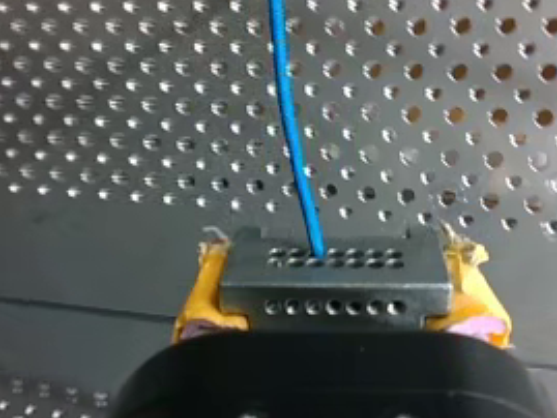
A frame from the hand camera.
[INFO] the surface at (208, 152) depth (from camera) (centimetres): 33.6
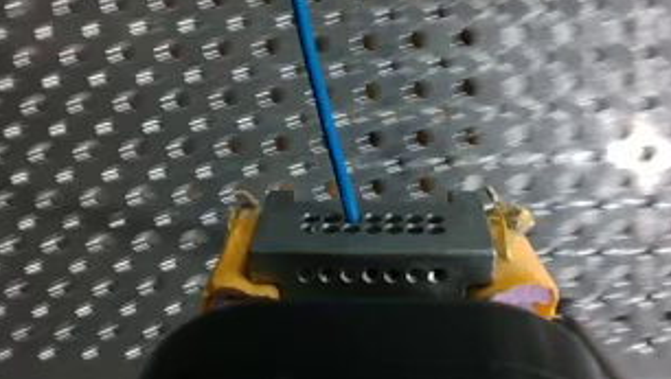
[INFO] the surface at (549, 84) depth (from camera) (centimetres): 25.8
